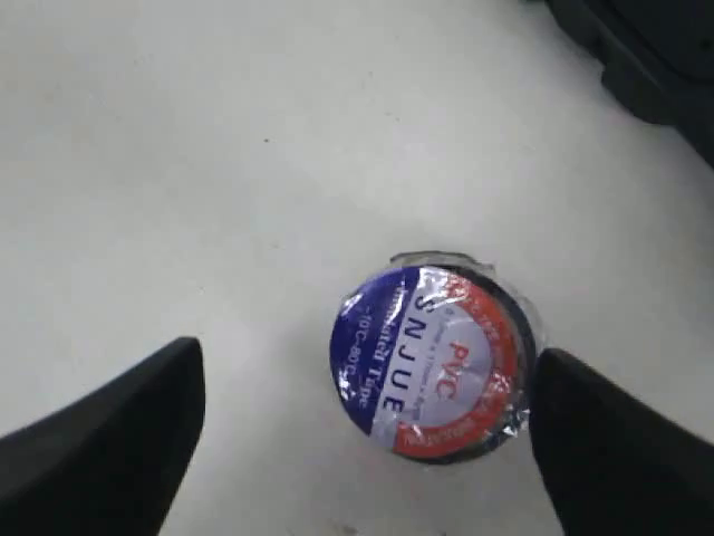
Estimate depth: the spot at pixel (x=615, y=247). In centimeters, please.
16 centimeters

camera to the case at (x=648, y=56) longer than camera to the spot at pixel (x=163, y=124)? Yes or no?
No

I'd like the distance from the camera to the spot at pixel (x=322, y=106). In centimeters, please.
17 centimeters

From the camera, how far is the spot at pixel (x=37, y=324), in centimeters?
18 centimeters

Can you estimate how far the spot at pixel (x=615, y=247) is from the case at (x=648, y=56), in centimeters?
5 centimeters

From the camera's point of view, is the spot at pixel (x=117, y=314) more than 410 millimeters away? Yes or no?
No

